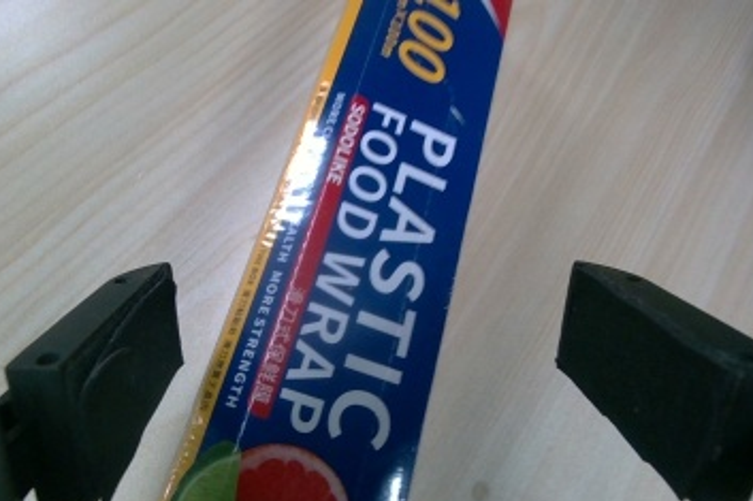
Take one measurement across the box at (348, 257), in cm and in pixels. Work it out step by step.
Real size ~ 4.9 cm
Endpoints: (258, 238), (452, 280)
Size in pixels = sqrt((452 - 258)**2 + (280 - 238)**2) = 198 px
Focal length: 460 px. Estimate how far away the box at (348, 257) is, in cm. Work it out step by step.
Depth = focal length * real size / size in pixels = 460 * 4.9 / 198 = 11.4 cm
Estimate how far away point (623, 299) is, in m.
0.079
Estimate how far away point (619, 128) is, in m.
0.208
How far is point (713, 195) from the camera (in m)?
0.205
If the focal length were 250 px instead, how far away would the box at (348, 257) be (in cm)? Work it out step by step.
Depth = focal length * real size / size in pixels = 250 * 4.9 / 198 = 6.2 cm
